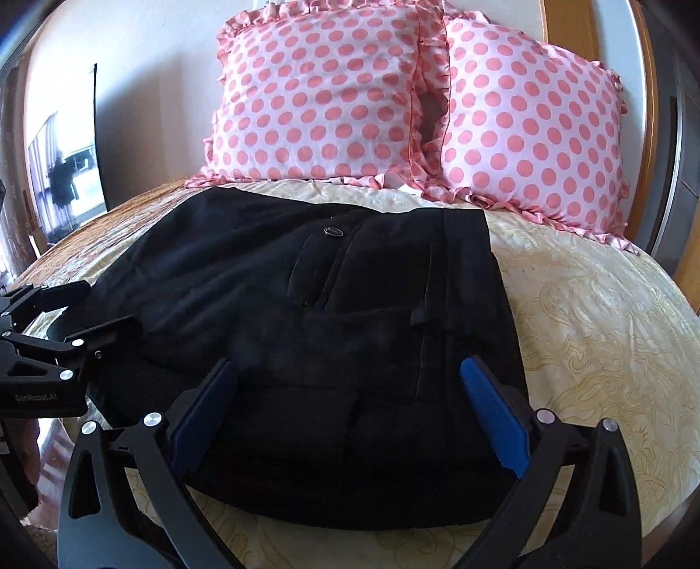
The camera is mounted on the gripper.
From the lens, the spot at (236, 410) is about 97 mm away.
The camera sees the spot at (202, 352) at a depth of 119 mm.
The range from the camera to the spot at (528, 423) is 60 mm.
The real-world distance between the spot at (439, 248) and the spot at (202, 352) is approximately 155 mm.
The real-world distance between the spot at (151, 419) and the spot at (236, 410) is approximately 42 mm.
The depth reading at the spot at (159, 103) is 545 mm.
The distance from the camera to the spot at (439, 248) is 172 mm.
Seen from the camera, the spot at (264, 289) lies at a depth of 149 mm.
